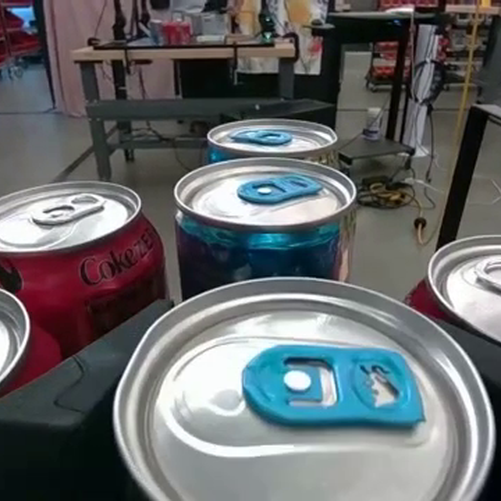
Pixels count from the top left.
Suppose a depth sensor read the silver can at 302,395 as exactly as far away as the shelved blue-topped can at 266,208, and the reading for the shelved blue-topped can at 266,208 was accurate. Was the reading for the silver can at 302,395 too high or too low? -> too high
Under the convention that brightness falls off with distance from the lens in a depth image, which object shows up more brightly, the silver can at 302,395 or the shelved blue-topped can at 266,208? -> the silver can
